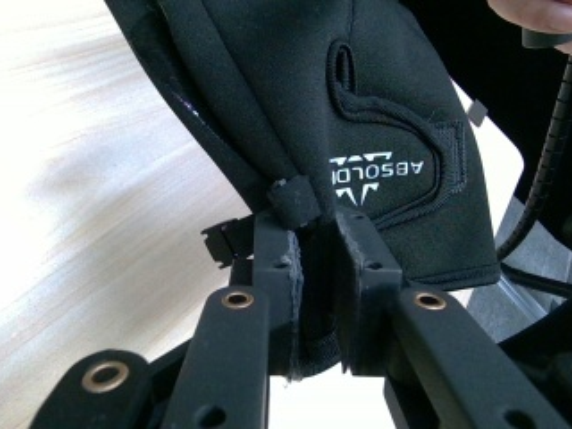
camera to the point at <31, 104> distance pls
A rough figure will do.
I'd estimate 21 cm.

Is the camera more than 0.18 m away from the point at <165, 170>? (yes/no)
yes

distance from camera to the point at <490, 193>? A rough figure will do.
About 39 cm.

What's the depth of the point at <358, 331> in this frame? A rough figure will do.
The camera is 8 cm from the point at <358, 331>.

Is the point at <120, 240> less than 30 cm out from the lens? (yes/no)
yes

